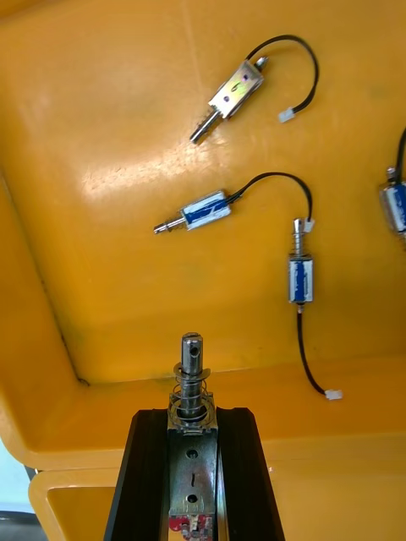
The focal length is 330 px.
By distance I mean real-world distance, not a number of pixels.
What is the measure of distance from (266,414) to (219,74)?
0.208 meters

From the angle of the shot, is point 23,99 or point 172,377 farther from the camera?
point 172,377

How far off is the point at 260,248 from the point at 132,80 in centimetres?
13.4

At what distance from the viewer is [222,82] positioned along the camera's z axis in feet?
0.646

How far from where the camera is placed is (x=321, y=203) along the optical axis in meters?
0.207

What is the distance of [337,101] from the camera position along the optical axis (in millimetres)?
189

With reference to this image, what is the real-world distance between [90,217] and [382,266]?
0.199 m

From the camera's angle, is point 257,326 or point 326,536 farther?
point 326,536

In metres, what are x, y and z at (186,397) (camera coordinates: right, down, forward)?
(-0.002, 0.039, 0.094)

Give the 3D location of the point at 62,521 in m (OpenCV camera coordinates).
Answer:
(-0.099, 0.194, 0.246)

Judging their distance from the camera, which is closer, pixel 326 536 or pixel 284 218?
pixel 284 218

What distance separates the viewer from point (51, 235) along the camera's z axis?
245mm

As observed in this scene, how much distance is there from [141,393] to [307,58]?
0.252 m

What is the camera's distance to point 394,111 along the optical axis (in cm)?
18.6

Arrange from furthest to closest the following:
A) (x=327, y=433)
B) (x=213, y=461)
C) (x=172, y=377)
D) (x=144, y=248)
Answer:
(x=172, y=377) > (x=144, y=248) > (x=327, y=433) > (x=213, y=461)

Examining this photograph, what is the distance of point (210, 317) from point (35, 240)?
0.142 meters

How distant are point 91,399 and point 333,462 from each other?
0.181m

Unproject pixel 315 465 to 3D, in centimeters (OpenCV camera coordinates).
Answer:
(6.9, 11.5, 18.6)

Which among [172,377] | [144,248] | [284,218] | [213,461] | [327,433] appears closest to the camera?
[213,461]

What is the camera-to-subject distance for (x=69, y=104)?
21.6 centimetres

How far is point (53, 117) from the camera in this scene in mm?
220

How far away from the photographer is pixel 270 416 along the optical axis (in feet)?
0.666

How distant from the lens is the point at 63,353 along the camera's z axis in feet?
0.887
